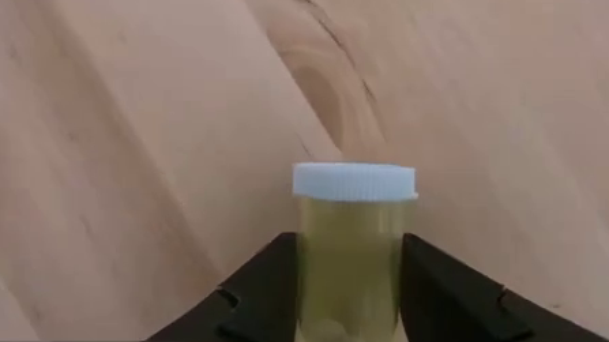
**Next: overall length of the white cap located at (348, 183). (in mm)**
Roughly 26 millimetres.

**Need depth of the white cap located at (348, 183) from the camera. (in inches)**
Roughly 3.5 inches.

